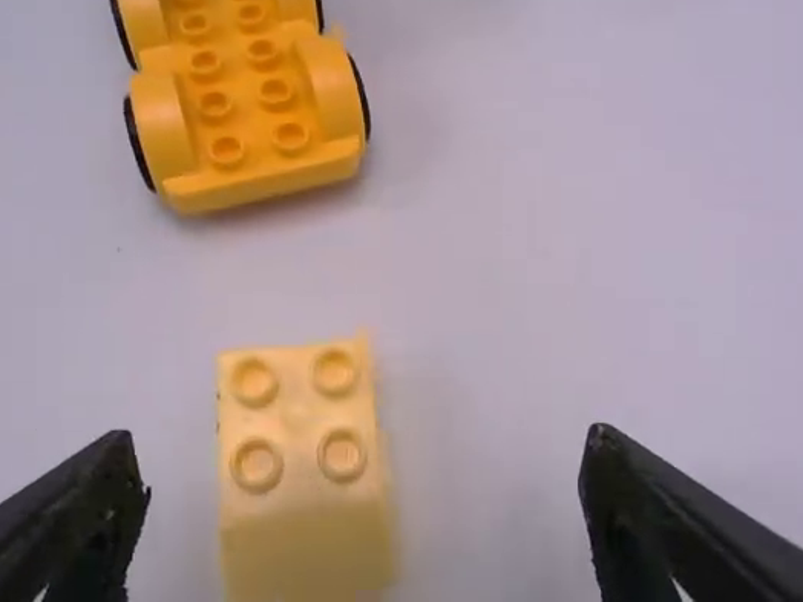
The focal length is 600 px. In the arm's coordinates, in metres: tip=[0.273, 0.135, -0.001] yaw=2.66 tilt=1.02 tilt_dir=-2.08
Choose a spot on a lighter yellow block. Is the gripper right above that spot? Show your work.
Lighter yellow block: pixel (305, 510)
Going straight down, the gripper lands at: (359, 485)
Error right in the image ≈ -0.009 m
Error up in the image ≈ -0.004 m
Image right, in the arm's axes = (cos(yaw), sin(yaw)) = (cos(2.66), sin(2.66)) = (-0.886, 0.463)
Image up, in the arm's axes = (-sin(yaw), cos(yaw)) = (-0.463, -0.886)
Move = error right × image right + error up × image up = -0.009 × (-0.886, 0.463) + (-0.004) × (-0.463, -0.886) = (0.010, -0.001) m
Target = tip + move = (0.273, 0.135) + (0.010, -0.001) = (0.283, 0.134) m
Distance to move = √(0.010² + (-0.001)²) = 0.010 m
Lined up (within 0.02 m)? 0.010 < 0.02, so yes
